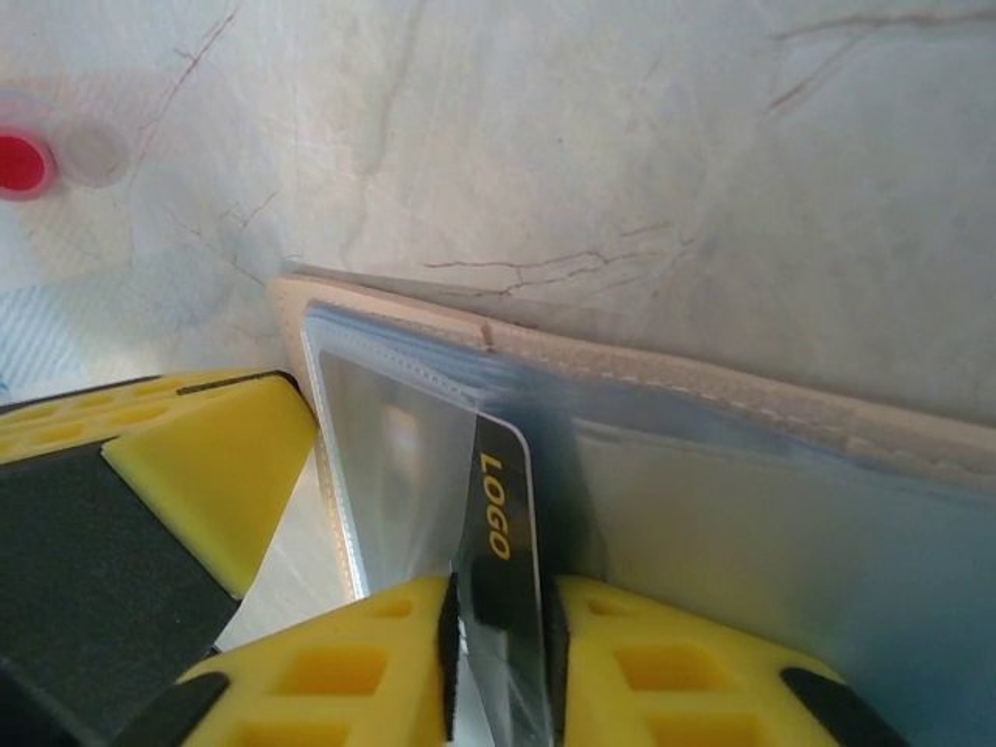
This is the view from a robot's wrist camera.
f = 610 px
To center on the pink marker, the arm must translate left.
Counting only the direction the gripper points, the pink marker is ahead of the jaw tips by 124 mm.
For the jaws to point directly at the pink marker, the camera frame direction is up.
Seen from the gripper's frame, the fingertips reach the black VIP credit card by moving 0 mm to the left, 4 mm up and 1 mm back.
